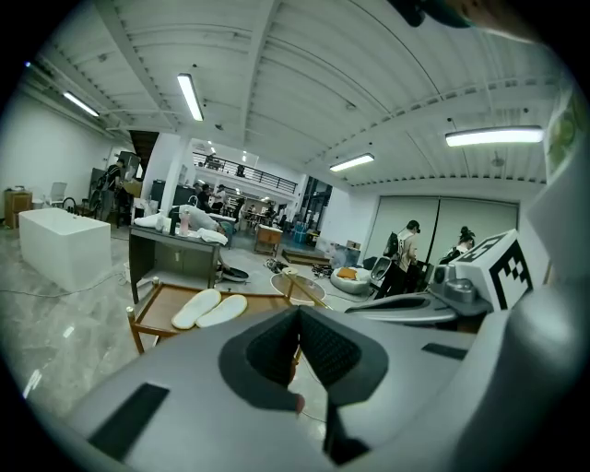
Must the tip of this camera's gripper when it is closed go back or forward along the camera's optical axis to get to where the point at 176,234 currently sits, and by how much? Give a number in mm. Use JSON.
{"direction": "forward", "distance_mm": 807}

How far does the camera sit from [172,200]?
9.337 feet

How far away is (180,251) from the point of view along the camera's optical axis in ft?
3.496

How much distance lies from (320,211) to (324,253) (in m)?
1.920

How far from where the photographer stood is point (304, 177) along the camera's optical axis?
5.985 meters

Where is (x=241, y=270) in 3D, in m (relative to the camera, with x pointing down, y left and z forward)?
(0.602, 0.963, 2.377)

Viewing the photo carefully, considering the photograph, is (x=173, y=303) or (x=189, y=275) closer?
(x=173, y=303)

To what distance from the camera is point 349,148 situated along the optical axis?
2.458 m

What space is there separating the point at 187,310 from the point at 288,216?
19.365 ft

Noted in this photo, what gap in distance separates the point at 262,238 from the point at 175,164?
9.759ft

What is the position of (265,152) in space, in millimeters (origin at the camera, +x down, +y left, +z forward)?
(-2342, 818, 3461)

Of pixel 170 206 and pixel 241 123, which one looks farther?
pixel 170 206

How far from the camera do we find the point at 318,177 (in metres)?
4.048

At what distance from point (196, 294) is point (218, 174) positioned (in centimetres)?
605.2

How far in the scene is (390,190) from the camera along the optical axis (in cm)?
323.0

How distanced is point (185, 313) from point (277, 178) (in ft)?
20.275

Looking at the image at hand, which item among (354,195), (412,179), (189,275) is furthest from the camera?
(354,195)

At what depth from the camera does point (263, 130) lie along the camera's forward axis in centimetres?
253.9

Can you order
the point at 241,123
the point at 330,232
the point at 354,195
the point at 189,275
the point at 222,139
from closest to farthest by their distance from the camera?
1. the point at 189,275
2. the point at 241,123
3. the point at 222,139
4. the point at 354,195
5. the point at 330,232

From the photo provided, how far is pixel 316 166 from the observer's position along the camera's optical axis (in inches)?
148.09

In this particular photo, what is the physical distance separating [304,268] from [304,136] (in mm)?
2986

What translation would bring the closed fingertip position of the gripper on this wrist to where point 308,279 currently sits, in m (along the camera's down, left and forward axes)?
(0.478, -0.151, 1.574)

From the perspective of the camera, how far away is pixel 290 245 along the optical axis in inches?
185.56

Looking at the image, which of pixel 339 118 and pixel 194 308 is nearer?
pixel 194 308

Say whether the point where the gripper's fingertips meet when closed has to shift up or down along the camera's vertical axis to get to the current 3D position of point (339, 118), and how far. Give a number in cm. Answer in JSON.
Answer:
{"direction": "up", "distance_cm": 190.7}

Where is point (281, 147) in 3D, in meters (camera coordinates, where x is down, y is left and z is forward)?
(-2.266, 0.350, 3.131)

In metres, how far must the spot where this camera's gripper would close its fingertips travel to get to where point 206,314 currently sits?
0.523
